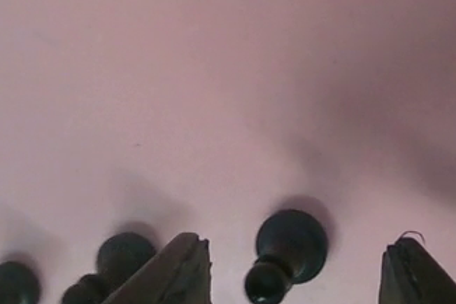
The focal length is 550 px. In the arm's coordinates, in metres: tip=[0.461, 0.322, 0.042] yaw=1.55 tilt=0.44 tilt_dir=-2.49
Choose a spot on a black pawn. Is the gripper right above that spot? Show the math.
Black pawn: pixel (291, 240)
Going straight down, the gripper lands at: (330, 222)
Gap right in the picture ≈ -0.006 m
Gap up in the picture ≈ -0.001 m
Picture right, in the arm's axes = (cos(yaw), sin(yaw)) = (cos(1.55), sin(1.55)) = (0.021, 1.000)
Picture up, in the arm's axes = (-sin(yaw), cos(yaw)) = (-1.000, 0.021)
Move = gap right * picture right + gap up * picture up = -0.006 * (0.021, 1.000) + (-0.001) * (-1.000, 0.021) = (0.001, -0.006) m
Goal = tip + move = (0.461, 0.322) + (0.001, -0.006) = (0.462, 0.316) m
Distance to move = sqrt(0.001^2 + (-0.006)^2) = 0.006 m
Lined up (within 0.02 m)? 0.006 < 0.02, so yes
